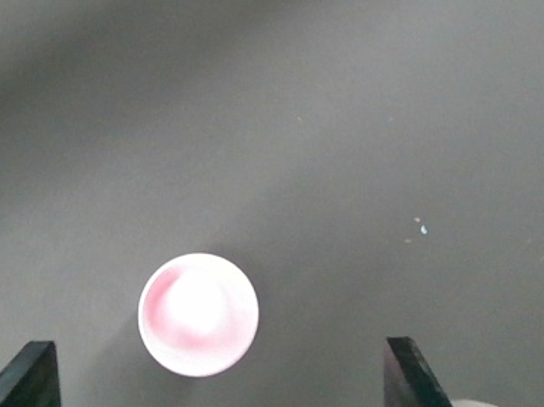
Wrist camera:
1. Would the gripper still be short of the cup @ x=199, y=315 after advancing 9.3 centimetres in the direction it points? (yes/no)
yes
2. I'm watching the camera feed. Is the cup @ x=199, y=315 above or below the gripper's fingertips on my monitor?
above
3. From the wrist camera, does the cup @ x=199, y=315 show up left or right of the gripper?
left
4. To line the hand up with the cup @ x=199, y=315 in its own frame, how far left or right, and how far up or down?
2.8 centimetres to the left, 5.2 centimetres down
